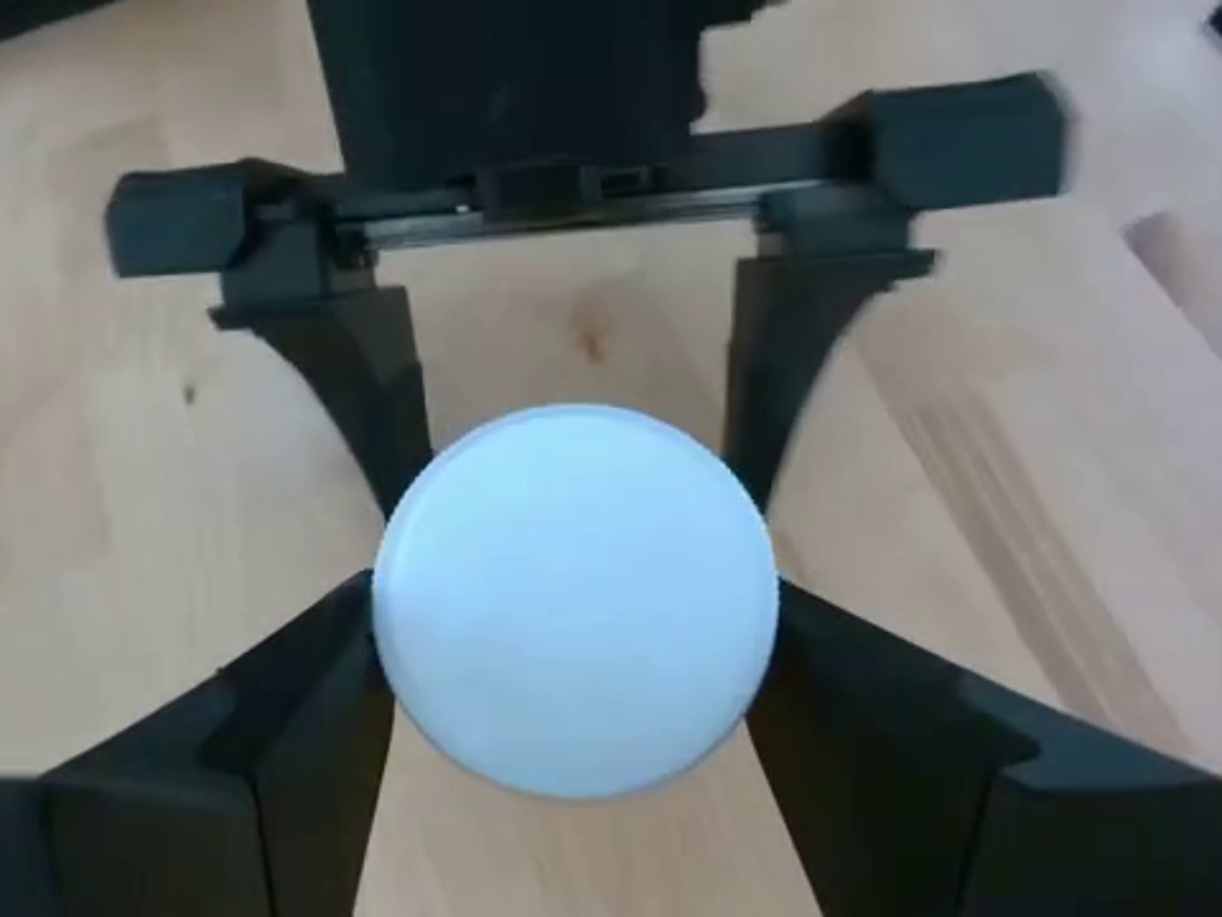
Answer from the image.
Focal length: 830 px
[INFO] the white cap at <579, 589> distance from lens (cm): 8.9
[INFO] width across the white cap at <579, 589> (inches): 1.7
